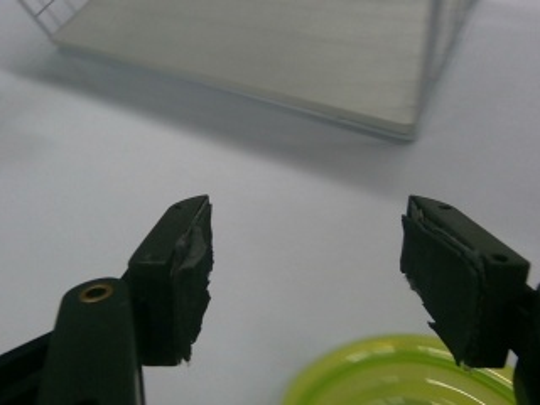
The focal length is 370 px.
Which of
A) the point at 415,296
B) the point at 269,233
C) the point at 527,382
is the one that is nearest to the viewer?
the point at 527,382

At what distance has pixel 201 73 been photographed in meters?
0.314

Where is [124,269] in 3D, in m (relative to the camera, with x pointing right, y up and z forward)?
(-0.099, -0.045, 0.249)

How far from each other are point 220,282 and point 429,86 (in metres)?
0.192

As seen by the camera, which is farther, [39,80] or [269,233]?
[39,80]

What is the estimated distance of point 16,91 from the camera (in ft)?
1.254

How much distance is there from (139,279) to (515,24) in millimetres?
325

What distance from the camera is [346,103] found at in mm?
256

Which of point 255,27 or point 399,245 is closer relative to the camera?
point 399,245

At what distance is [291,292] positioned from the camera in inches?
8.43

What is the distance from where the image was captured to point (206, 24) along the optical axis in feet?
1.136

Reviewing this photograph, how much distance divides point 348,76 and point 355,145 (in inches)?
2.22

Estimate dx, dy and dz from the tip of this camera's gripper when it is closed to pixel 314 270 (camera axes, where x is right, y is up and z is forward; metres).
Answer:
(0.016, -0.034, 0.105)

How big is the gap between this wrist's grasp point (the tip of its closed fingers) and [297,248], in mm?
116

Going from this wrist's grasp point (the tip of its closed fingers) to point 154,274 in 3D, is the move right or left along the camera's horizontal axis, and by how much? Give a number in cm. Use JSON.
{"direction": "left", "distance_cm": 3.2}

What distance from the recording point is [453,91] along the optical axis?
0.831 feet

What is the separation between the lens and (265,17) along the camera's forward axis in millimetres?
331

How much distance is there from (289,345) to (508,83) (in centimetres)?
22.6

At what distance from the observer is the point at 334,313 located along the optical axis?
0.203m

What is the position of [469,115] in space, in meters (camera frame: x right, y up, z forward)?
(0.134, 0.058, 0.241)

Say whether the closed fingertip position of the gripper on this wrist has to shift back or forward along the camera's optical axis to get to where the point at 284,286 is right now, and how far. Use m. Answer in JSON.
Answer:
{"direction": "forward", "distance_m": 0.105}

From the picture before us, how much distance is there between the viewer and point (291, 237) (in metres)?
0.231

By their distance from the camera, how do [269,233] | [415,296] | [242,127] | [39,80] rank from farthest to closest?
[39,80]
[242,127]
[269,233]
[415,296]

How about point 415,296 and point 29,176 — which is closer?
point 415,296

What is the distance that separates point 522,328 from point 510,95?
9.08 inches

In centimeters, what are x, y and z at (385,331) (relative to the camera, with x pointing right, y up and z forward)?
(6.1, -6.8, 19.2)

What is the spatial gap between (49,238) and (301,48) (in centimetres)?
24.6
